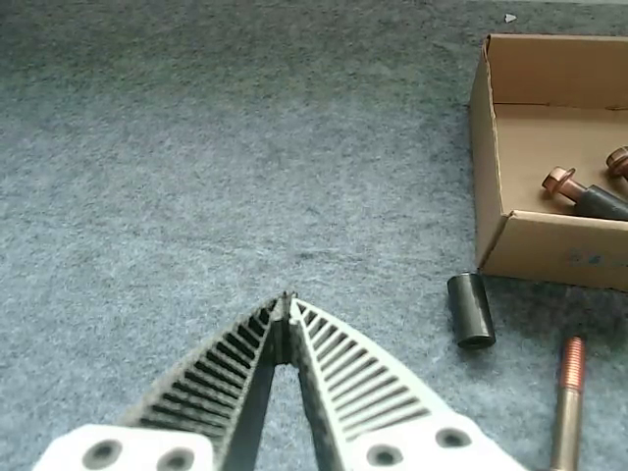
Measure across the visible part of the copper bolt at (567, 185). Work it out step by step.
Actual size ≈ 2.1 cm
Endpoints: (552, 170), (579, 198)
Size in pixels = √((579 − 552)² + (198 − 170)²) = 39 px
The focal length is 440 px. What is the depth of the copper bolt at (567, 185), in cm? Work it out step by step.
Distance from the camera = focal length × actual size ÷ size in pixels = 440 × 2.1 ÷ 39 = 23.7 cm
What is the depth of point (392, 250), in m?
0.25
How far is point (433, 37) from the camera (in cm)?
37.6
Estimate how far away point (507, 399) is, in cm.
20.3
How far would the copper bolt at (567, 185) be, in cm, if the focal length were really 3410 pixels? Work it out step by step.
Distance from the camera = focal length × actual size ÷ size in pixels = 3410 × 2.1 ÷ 39 = 183.6 cm
